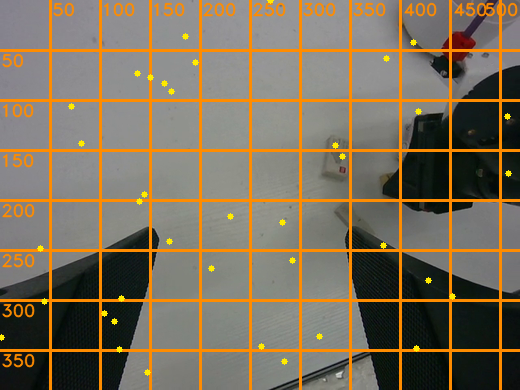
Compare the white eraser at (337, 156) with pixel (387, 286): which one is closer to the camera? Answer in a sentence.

Pixel (387, 286) sits closer.

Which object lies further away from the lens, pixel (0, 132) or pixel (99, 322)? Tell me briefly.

Probably pixel (0, 132).

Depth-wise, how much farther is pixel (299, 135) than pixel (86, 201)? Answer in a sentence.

It's 70 millimetres deeper.

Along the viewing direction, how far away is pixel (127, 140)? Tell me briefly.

379 millimetres.

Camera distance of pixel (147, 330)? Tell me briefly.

Somewhere near 332 millimetres.

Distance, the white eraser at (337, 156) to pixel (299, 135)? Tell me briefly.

About 58 millimetres, straight-line.

